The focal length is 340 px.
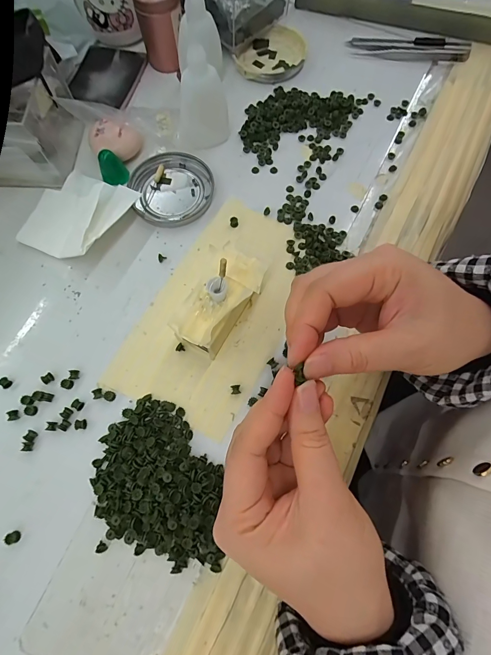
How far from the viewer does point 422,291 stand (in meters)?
0.17

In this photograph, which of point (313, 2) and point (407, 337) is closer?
point (407, 337)

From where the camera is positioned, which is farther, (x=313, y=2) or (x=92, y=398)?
(x=313, y=2)

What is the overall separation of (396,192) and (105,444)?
0.33 m

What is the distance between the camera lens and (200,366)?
0.879 feet

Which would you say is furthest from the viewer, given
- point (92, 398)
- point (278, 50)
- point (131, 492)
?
point (278, 50)

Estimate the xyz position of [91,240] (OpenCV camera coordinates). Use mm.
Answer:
(-126, -71, 276)

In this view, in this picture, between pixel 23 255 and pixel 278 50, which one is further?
pixel 278 50

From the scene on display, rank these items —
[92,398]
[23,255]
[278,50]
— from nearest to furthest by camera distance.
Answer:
[92,398], [23,255], [278,50]

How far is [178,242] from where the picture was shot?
0.30 m

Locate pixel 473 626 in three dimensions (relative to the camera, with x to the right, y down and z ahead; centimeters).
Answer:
(10.3, 13.5, 15.2)

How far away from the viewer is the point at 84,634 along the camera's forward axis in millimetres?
214

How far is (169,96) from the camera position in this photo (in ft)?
1.24

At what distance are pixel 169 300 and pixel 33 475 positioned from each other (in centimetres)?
16.2

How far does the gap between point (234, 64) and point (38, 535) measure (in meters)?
0.47

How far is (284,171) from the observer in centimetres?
32.7

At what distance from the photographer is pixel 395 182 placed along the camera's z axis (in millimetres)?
317

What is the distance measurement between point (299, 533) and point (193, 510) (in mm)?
99

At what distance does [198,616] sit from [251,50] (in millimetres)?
526

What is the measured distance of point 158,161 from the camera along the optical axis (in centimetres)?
32.7

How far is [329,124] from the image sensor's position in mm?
341

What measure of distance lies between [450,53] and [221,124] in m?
0.27

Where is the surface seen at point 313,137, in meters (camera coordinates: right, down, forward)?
(0.068, -0.190, 0.339)
